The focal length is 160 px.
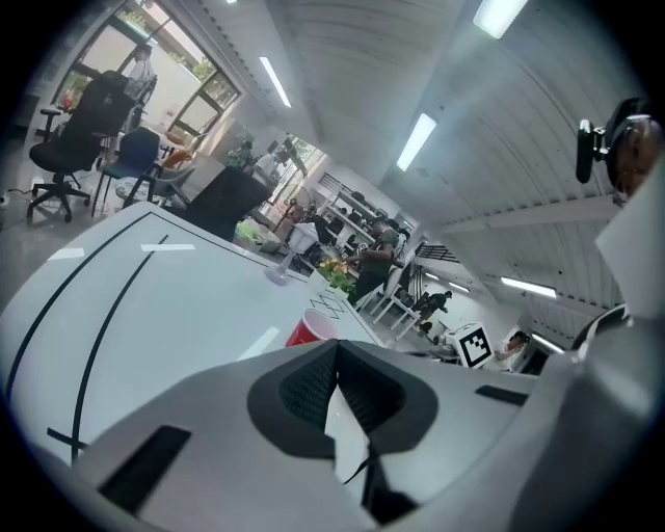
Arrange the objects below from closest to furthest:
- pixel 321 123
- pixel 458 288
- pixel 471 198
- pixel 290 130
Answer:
pixel 471 198 < pixel 321 123 < pixel 290 130 < pixel 458 288

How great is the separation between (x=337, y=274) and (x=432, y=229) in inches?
153.33

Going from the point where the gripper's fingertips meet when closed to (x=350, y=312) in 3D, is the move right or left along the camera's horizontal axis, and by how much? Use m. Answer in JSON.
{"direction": "right", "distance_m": 0.056}

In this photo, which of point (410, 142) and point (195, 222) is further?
point (410, 142)

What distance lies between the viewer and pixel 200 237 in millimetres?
327

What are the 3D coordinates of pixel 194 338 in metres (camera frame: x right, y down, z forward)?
(-0.180, 0.094, 0.152)

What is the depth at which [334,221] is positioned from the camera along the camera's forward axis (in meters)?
3.360

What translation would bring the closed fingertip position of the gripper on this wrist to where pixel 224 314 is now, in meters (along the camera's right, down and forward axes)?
(-0.189, 0.028, 0.112)

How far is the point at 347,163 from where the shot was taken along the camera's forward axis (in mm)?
3559

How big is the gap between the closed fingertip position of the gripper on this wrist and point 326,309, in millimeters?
402

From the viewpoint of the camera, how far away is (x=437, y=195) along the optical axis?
8.133ft

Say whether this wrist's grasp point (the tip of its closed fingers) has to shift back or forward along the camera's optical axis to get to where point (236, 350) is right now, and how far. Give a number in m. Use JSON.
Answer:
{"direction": "forward", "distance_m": 0.075}

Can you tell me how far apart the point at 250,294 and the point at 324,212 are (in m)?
3.415

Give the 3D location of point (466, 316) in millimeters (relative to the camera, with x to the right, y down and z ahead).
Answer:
(3610, 1418, 3481)

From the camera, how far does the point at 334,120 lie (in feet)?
7.876

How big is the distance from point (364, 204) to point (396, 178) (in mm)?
878

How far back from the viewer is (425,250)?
4376mm

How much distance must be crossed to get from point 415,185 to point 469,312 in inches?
143.89

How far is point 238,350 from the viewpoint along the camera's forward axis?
187mm

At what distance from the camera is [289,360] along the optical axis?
7.6 cm

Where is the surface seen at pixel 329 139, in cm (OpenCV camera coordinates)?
(-11.5, -296.2, 313.7)

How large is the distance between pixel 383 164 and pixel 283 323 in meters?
3.468

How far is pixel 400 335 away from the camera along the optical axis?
11.074 feet

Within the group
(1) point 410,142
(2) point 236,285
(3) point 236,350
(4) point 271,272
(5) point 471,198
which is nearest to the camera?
(3) point 236,350

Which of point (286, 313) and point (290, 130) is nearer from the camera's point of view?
point (286, 313)

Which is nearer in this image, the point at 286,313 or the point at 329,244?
the point at 286,313

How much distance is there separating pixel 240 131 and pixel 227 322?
460.3 cm
